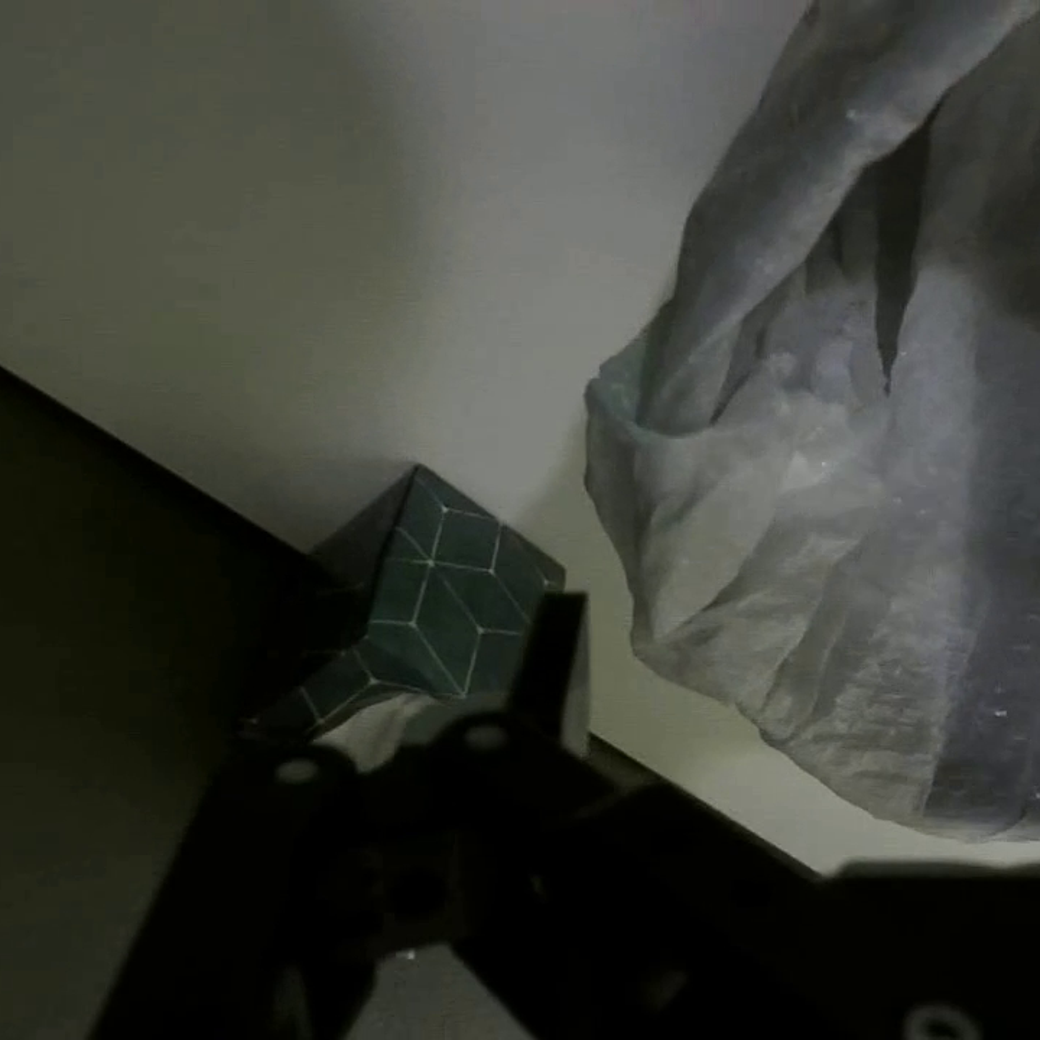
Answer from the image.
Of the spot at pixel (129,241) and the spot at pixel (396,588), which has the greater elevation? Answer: The spot at pixel (396,588)
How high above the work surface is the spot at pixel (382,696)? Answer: 13 cm
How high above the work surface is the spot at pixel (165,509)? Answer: 2 cm
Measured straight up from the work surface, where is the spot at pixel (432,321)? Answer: 0 cm
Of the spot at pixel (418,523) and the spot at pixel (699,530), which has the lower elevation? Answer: The spot at pixel (418,523)
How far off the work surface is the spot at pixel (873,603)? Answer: 24 cm
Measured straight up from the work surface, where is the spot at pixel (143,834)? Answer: 19 cm
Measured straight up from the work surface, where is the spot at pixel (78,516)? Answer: 5 cm
